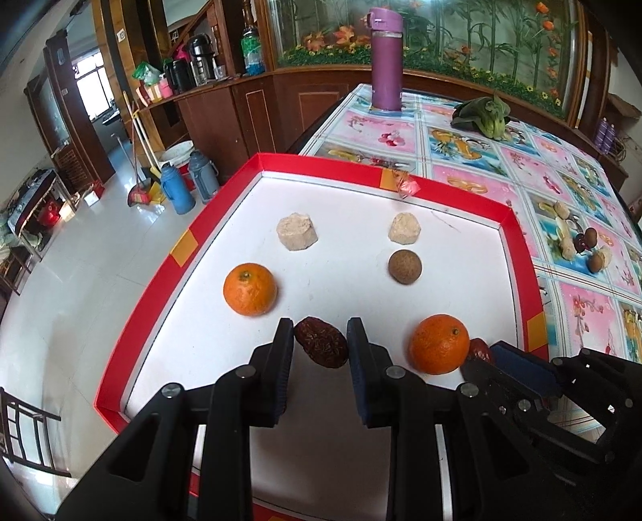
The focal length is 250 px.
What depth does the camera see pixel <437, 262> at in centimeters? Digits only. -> 17.3
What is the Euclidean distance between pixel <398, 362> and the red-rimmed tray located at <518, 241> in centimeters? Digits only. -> 15.1
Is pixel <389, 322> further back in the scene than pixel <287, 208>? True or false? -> False
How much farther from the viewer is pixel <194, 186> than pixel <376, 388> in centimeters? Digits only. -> 141.8
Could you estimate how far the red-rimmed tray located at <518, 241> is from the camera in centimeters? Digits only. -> 16.0
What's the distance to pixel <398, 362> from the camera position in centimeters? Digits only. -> 12.9
